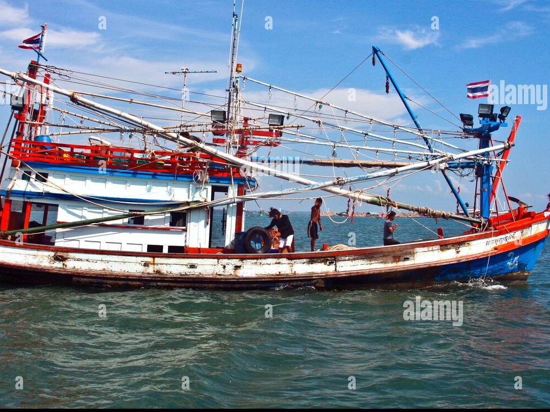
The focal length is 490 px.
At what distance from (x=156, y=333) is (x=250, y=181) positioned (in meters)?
6.67

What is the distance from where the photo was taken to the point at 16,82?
43.7 feet

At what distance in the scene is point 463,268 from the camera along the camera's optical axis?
14895mm

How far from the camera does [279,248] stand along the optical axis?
1513 centimetres

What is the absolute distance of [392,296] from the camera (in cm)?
1392

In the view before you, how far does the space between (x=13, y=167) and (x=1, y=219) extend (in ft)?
5.41

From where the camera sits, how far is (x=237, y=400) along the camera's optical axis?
736 cm

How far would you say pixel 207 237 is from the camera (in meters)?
15.3

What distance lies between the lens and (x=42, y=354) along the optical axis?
893 cm

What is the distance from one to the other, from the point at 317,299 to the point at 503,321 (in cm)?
463

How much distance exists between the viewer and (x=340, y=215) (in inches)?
612

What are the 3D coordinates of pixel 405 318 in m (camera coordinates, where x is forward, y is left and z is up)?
(11.89, -3.12, -2.71)

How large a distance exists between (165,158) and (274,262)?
490cm

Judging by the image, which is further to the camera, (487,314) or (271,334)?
(487,314)

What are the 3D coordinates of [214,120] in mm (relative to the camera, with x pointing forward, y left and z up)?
(15414, 1905, 2695)

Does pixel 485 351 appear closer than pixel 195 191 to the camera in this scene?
Yes

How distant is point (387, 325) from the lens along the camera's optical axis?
37.2 feet

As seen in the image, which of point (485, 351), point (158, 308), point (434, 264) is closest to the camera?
point (485, 351)

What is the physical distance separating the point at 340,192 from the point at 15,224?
10213 millimetres

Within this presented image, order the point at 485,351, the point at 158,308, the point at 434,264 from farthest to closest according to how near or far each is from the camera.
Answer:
the point at 434,264 → the point at 158,308 → the point at 485,351

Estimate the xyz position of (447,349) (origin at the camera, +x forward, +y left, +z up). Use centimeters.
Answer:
(983, -341, -285)

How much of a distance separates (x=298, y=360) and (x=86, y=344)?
13.5ft
